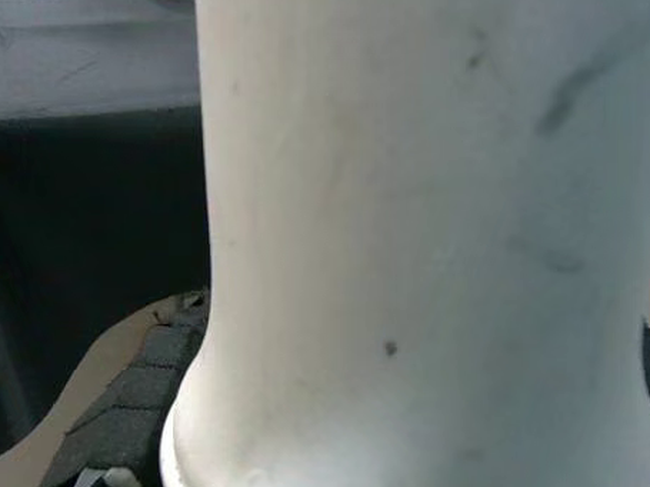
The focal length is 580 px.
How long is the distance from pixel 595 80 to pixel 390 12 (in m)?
0.02

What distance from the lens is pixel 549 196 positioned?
5.3 centimetres

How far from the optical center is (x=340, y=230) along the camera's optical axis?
0.184 ft

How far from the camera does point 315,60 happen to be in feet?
0.17

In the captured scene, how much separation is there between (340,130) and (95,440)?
0.04m

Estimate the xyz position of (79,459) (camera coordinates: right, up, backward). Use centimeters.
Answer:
(-2.6, -2.3, -6.1)

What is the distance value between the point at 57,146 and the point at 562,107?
0.795ft

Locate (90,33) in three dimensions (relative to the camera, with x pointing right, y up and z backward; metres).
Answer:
(-0.121, 0.108, -0.301)

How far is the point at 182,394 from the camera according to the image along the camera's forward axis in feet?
0.22

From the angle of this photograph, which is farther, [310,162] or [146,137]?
[146,137]

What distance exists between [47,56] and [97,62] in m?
0.02

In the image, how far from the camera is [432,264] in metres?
0.06

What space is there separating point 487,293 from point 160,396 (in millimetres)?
40

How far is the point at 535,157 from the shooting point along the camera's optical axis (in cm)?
5.2

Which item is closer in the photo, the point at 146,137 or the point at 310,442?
the point at 310,442

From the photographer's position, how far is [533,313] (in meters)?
0.06

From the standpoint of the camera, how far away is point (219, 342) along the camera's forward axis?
0.204 ft

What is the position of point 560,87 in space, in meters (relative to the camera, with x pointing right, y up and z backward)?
(0.021, 0.014, -0.051)

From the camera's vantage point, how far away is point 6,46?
282mm

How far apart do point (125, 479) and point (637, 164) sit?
0.06 meters
